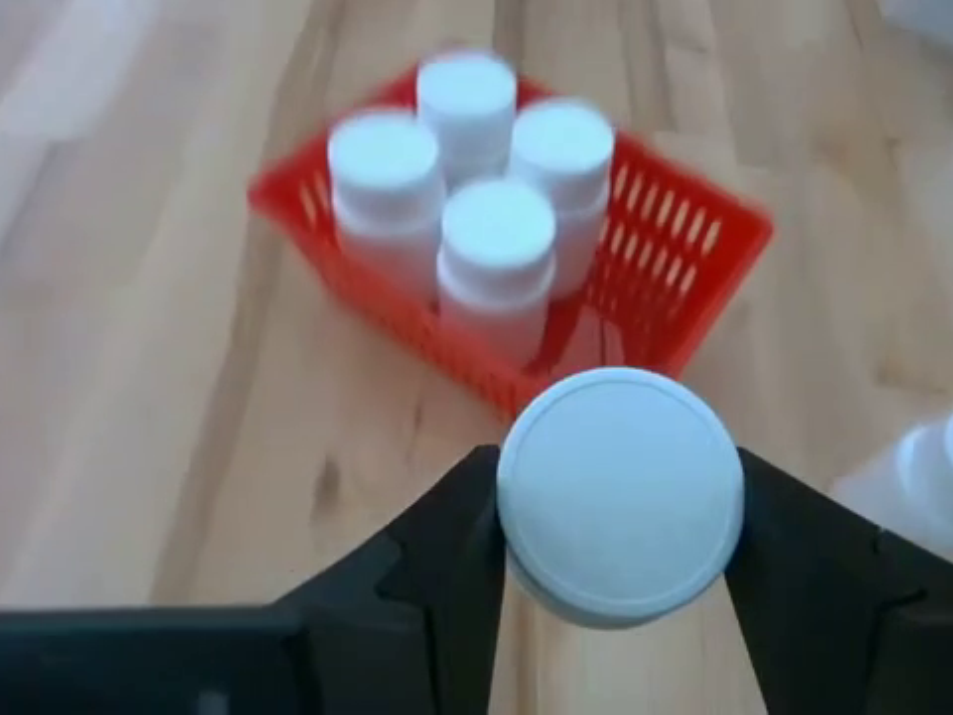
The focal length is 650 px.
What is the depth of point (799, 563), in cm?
7.5
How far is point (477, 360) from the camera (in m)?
0.20
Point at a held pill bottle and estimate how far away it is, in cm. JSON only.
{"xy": [618, 495], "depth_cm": 9.1}
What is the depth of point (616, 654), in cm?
20.9
